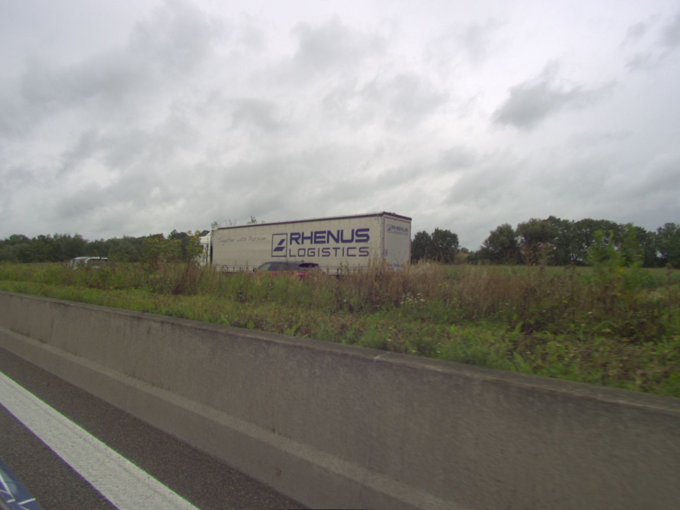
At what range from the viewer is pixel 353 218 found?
20567mm

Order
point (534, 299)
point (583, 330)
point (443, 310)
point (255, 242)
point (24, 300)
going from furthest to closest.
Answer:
point (255, 242) → point (24, 300) → point (443, 310) → point (534, 299) → point (583, 330)

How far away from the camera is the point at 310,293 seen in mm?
6122

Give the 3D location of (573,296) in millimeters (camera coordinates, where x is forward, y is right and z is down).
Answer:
(3454, 1873, 323)

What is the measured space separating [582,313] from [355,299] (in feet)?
8.87

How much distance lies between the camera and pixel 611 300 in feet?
11.2

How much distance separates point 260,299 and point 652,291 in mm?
4427

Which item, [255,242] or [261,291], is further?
[255,242]

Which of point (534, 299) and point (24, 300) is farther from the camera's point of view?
point (24, 300)

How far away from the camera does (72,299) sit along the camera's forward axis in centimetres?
611

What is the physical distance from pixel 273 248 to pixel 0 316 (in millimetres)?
16674

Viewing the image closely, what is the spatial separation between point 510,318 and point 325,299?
2.23 metres

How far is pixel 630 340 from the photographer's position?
9.73ft

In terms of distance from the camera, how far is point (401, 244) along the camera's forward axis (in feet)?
61.2

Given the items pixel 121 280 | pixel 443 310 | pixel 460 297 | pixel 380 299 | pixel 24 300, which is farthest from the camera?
pixel 121 280

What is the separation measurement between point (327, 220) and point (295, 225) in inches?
88.4

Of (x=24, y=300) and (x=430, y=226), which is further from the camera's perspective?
(x=430, y=226)

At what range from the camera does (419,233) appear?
1897cm

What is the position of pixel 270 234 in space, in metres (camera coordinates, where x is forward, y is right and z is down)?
(24.33, -3.99, -1.17)

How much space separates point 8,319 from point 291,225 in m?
16.6

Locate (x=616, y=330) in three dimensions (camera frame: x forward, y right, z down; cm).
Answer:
(326, 209, 55)

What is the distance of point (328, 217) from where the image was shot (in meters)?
21.5

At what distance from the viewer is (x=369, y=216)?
20.0 meters
